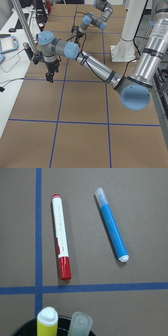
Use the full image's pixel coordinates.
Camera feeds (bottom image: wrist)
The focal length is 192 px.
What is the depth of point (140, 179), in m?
0.351
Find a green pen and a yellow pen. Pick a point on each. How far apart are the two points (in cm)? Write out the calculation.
Green pen: pixel (79, 329), depth ≈ 16.9 cm
Yellow pen: pixel (47, 327), depth ≈ 16.9 cm
Offset in the image plane ≈ 2.8 cm
Depth offset = 16.9 - 16.9 = 0.0 cm
Total distance = √(offset in the image plane² + depth offset²) = √(2.8² + 0.0²) = 2.8 cm
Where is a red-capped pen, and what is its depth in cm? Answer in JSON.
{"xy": [60, 240], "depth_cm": 28.3}
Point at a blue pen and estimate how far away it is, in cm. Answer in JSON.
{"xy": [112, 230], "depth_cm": 29.3}
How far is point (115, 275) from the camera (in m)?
0.274
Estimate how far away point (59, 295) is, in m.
0.260
